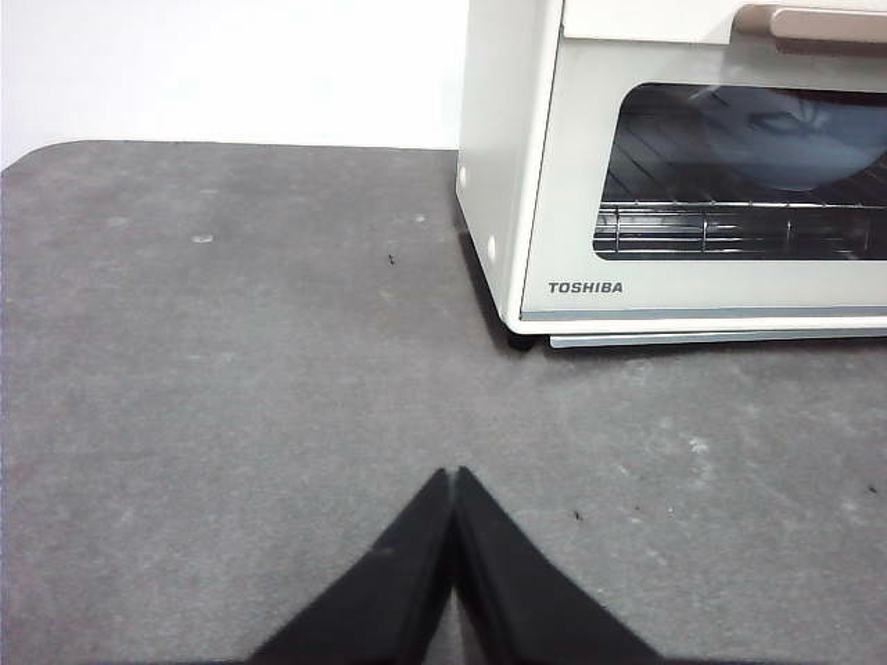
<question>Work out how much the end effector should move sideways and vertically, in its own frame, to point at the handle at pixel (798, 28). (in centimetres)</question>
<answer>13.5 cm right, 9.6 cm up.</answer>
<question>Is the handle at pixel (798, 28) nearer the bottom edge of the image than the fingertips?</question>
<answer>No.</answer>
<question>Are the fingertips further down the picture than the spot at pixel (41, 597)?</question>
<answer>No.</answer>
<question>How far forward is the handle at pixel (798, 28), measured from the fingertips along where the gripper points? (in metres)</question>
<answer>Approximately 0.170 m.</answer>
